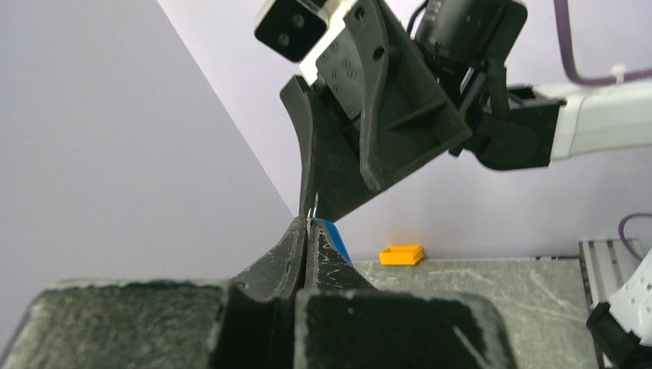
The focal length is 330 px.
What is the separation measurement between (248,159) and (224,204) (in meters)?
0.156

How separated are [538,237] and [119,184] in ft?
2.953

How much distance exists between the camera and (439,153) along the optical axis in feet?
0.545

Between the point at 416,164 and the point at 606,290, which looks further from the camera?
the point at 606,290

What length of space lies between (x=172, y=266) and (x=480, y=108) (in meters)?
0.686

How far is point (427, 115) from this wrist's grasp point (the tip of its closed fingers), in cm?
8.6

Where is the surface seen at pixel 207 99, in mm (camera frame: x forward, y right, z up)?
(850, -301, 224)

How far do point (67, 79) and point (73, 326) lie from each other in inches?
29.93

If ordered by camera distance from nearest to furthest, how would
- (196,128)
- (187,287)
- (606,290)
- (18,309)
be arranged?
(187,287)
(18,309)
(606,290)
(196,128)

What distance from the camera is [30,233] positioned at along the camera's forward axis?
1.767ft

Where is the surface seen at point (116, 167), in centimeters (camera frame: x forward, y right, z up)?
(65.5, -41.5, 3.9)

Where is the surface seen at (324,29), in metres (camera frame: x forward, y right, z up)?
(0.236, -0.001, 0.112)

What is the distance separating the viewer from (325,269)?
88 mm

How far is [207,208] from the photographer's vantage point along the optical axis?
0.805 m

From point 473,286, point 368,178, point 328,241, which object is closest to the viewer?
point 328,241

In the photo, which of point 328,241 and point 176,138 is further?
point 176,138

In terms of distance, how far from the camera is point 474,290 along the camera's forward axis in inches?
28.73

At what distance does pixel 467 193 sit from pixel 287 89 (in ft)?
2.040

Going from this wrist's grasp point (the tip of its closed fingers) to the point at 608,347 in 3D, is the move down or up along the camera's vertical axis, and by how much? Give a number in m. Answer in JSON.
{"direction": "down", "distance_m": 0.193}

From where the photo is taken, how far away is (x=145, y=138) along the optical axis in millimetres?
708

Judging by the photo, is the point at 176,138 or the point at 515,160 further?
the point at 176,138

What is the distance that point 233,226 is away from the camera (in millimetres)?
861

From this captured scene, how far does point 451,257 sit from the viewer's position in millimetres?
875

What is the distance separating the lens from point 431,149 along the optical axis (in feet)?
0.552

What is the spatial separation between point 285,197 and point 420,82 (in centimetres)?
84.9

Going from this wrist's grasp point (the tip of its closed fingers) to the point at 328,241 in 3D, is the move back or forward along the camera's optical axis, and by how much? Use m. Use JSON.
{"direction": "back", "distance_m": 0.037}

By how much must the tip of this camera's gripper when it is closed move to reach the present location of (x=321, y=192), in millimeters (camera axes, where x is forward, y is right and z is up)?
(26, 4, 14)
